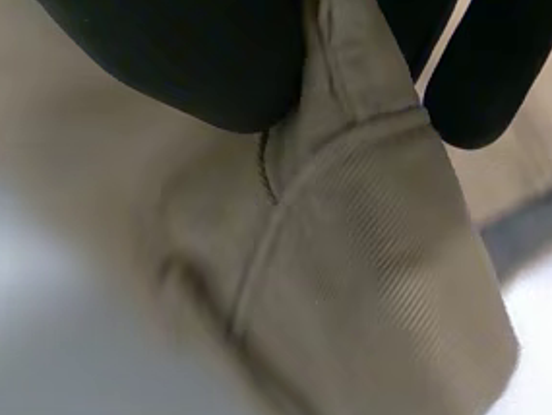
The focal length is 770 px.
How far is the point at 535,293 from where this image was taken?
0.873 feet

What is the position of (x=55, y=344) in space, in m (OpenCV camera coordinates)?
(-0.052, 0.032, 0.190)

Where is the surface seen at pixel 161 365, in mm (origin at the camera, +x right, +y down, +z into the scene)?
(-28, 39, 197)

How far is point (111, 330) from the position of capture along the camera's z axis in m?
0.196

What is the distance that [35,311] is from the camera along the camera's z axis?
0.630ft

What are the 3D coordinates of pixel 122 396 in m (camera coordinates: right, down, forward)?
(-0.036, 0.045, 0.190)

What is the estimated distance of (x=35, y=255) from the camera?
198 mm

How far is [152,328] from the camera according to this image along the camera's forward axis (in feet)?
0.655

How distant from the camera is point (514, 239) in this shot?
0.274 metres

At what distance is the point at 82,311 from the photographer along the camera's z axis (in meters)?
0.196

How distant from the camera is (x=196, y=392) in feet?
0.648

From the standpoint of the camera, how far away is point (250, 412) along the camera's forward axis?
200 millimetres
